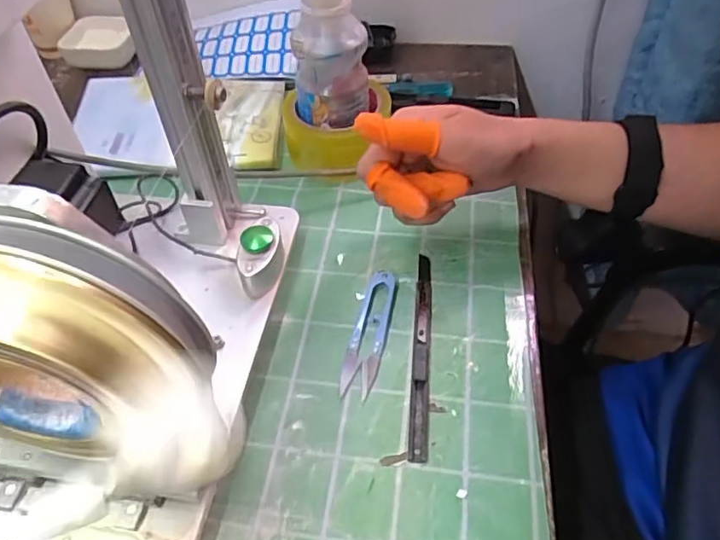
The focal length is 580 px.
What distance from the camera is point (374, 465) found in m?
0.348

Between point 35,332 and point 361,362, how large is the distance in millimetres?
235

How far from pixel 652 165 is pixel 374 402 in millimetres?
258

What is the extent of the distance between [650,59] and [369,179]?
0.399 metres

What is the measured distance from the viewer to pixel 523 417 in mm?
366

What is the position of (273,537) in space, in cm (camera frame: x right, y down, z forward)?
(-4.8, 14.9, 32.3)

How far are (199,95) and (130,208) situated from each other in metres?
0.147

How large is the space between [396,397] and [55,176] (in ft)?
0.833

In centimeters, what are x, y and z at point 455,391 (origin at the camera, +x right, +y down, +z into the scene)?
(6.2, 7.9, 37.8)

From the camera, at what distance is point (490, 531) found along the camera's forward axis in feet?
1.056

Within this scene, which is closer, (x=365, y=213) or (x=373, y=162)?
(x=373, y=162)

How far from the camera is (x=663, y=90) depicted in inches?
23.55

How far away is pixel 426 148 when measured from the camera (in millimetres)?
374

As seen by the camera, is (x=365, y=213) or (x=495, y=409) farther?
(x=365, y=213)

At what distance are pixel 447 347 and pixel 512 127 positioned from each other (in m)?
0.157

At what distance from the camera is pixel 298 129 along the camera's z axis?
0.499 metres

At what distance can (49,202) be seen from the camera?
20.4 cm

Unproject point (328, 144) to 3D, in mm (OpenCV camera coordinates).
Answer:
(-28, -108, 494)

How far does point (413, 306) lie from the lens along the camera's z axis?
0.422 meters

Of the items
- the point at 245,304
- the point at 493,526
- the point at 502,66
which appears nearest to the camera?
the point at 493,526

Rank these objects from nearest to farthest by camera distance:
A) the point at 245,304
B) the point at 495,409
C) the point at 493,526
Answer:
the point at 493,526 → the point at 495,409 → the point at 245,304

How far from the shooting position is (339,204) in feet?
1.612

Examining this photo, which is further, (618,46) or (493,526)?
(618,46)
